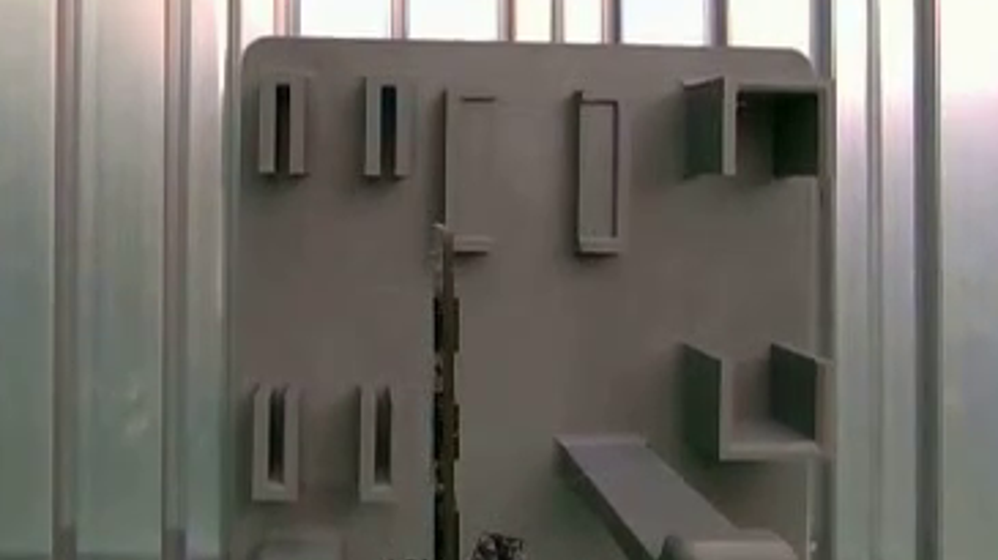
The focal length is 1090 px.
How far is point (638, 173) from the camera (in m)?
0.392
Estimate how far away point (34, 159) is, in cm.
39.3
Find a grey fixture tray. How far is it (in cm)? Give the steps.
Position in the image: (630, 195)
Edges: (233, 351), (827, 364)
Size in the image = sqrt((827 - 233)**2 + (364 - 351)**2) = 594 px
True size ~ 20.3 cm
Depth = focal length * true size / size in the image = 1090 * 20.3 / 594 = 37.3 cm
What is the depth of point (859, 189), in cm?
40.0
